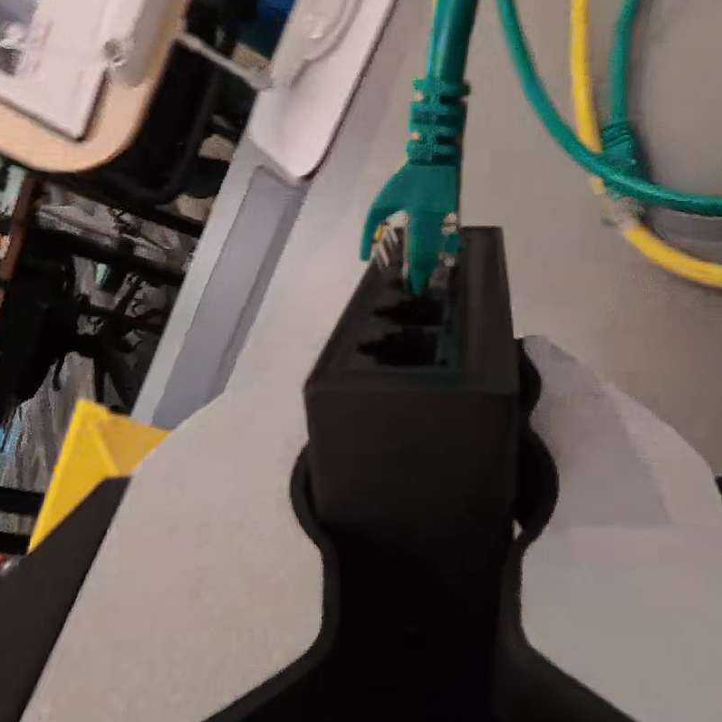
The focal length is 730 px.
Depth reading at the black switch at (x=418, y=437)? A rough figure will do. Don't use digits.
Three inches.
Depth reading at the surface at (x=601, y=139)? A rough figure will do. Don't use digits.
Ten inches.
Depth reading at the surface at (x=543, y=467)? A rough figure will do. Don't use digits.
Four inches.
